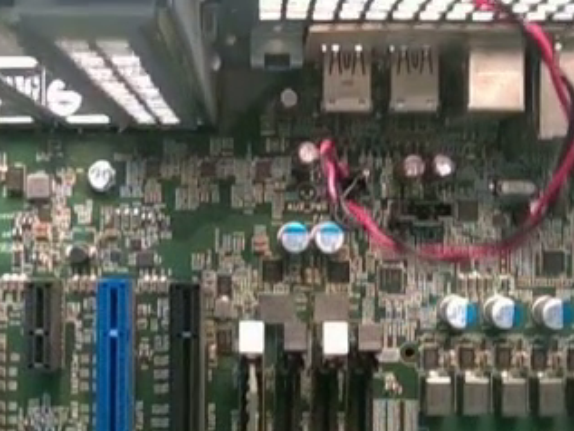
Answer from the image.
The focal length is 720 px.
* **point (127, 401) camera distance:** 8 inches
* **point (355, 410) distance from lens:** 8 inches
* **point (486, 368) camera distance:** 8 inches
